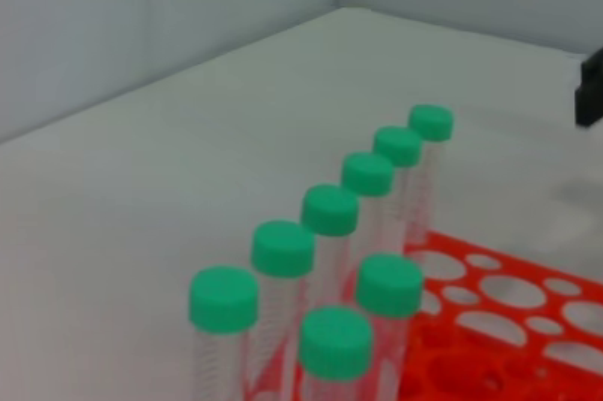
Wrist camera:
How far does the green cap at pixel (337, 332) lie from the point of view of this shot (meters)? roughly 0.26 meters
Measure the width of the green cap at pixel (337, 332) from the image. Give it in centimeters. roughly 2 centimeters
